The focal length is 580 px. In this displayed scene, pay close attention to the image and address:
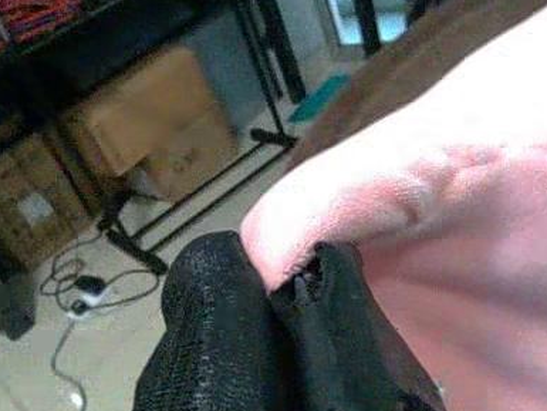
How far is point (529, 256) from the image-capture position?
0.348ft

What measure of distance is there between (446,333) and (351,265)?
3.8 cm

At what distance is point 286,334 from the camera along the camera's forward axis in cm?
7.2

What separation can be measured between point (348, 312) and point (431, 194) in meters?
0.034

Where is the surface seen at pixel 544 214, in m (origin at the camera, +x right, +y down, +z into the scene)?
(0.048, 0.002, 0.108)

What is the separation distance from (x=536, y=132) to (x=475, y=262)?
0.028 metres

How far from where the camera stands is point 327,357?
6.4 centimetres

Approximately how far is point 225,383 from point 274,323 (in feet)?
0.045

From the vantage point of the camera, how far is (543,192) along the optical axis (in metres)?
0.108

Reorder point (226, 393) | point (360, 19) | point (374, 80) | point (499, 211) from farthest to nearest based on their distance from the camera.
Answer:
point (360, 19) > point (374, 80) > point (499, 211) > point (226, 393)

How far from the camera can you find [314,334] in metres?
0.067

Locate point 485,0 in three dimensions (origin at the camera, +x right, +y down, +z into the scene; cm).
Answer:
(21.3, -20.8, 61.0)

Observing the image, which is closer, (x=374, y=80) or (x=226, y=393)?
(x=226, y=393)

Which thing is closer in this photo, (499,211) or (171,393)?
(171,393)

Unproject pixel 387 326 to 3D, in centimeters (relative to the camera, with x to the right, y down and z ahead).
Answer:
(1.3, 1.4, 7.0)

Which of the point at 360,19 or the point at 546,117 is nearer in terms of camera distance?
the point at 546,117

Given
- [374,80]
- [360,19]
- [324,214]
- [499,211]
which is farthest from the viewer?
[360,19]

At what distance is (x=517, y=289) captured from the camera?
0.350 feet

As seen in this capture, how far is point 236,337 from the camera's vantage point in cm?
6.5

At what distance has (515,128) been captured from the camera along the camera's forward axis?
0.111 metres

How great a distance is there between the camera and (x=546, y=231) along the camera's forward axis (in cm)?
10.7
